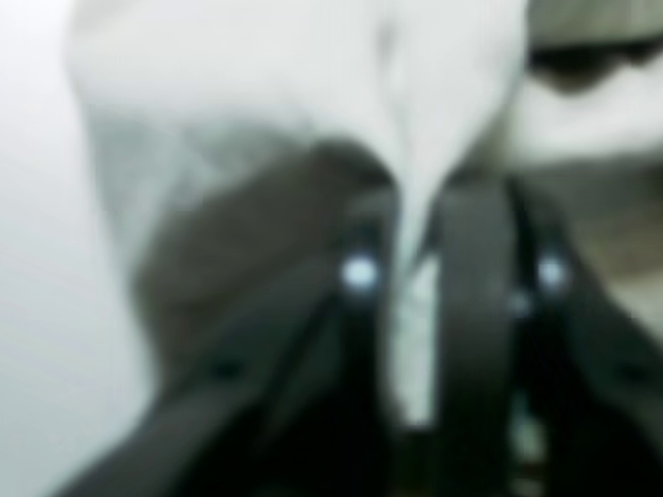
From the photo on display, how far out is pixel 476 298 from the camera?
0.097 metres

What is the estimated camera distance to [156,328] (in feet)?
0.618

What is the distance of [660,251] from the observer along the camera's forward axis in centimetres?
18.8

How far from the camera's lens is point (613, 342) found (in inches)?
3.49

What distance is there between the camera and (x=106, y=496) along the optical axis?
0.071m

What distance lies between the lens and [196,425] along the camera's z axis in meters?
0.079

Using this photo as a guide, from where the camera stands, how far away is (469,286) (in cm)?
9.8
